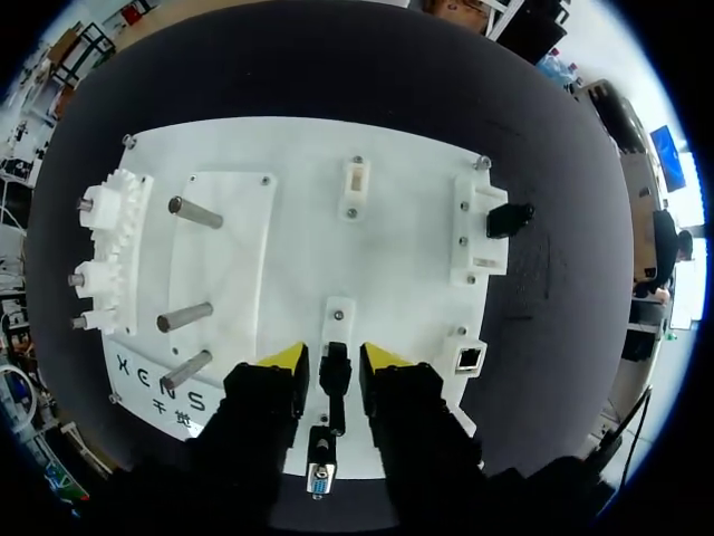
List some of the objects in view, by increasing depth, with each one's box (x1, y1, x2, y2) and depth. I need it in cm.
- metal peg: [156, 303, 213, 333], 7.5 cm
- metal peg: [160, 351, 212, 390], 7.6 cm
- metal peg: [168, 197, 223, 229], 7.8 cm
- white task board: [104, 117, 508, 479], 12.1 cm

